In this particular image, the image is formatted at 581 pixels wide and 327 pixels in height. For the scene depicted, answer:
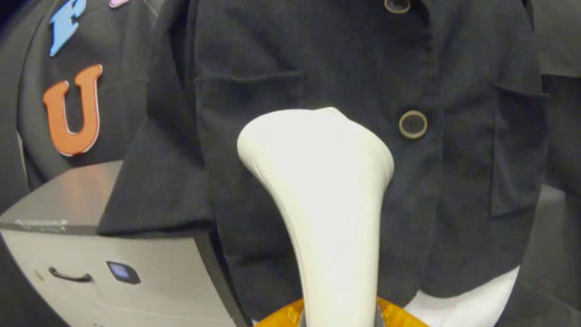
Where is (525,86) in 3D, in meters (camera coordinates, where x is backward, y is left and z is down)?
(-0.177, -0.227, -0.103)

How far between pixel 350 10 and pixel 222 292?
0.320m

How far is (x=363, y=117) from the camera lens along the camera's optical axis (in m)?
0.183

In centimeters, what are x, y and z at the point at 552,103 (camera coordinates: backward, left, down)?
(-46.1, -73.1, -24.8)

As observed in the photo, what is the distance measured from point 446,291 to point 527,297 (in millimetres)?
783

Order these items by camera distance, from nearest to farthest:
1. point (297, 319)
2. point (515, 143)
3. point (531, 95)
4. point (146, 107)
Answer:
point (297, 319) < point (531, 95) < point (515, 143) < point (146, 107)

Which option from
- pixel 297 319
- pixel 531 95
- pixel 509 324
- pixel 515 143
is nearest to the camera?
pixel 297 319

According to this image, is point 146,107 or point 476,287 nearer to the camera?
point 476,287

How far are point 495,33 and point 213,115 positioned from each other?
276mm

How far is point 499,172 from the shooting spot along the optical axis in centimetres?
19.1

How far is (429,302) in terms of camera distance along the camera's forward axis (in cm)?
21.1

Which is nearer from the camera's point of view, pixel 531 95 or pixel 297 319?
pixel 297 319

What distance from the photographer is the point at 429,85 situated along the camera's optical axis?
0.177 meters

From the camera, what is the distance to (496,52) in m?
0.176

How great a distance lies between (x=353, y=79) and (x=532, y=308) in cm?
101.2

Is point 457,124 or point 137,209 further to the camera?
point 137,209

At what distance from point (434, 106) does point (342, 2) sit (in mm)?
121

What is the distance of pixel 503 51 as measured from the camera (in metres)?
0.176

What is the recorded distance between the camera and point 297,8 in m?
0.168

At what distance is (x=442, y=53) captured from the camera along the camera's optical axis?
0.179m

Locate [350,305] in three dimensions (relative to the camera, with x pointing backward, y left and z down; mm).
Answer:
(-99, -24, 72)

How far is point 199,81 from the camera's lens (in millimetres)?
180

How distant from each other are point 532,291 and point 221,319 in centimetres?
94.2
